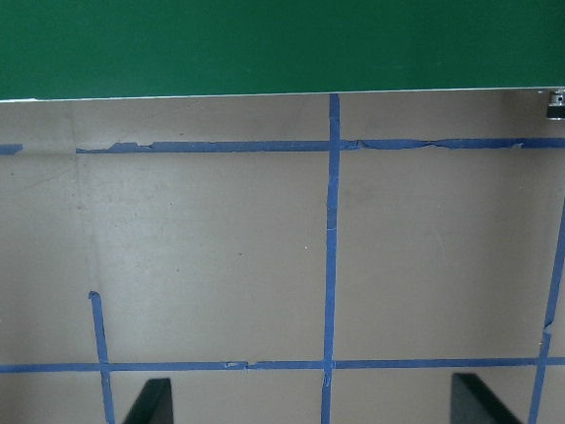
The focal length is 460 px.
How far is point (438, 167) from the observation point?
454mm

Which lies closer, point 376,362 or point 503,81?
point 503,81

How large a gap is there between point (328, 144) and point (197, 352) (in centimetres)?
26.4

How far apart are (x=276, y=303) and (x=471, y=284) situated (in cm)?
20.7

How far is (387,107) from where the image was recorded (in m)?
0.438

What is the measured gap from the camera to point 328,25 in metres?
0.353

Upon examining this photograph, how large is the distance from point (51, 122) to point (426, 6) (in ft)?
1.135

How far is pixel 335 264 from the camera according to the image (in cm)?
47.5

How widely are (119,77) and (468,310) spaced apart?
410 millimetres

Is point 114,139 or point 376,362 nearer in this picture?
point 114,139

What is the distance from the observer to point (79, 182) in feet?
1.466

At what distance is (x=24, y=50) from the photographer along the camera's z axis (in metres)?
0.350

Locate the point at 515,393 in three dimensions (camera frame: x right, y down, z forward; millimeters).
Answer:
(264, 205, 518)

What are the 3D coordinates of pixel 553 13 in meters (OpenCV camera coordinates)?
(0.209, -0.153, 0.356)

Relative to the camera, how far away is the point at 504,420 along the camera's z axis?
11.4 centimetres

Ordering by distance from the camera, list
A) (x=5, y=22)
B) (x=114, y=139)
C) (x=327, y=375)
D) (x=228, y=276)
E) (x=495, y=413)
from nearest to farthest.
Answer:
(x=495, y=413)
(x=5, y=22)
(x=114, y=139)
(x=228, y=276)
(x=327, y=375)

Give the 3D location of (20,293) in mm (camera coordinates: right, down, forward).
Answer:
(-275, 86, 473)

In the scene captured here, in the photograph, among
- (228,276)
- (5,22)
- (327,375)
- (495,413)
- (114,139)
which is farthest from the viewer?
(327,375)

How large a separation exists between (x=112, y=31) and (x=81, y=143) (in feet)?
0.427

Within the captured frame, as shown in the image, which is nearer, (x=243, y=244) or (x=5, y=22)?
(x=5, y=22)

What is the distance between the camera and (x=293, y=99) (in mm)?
434

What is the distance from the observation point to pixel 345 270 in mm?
477

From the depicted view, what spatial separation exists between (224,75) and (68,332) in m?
0.326
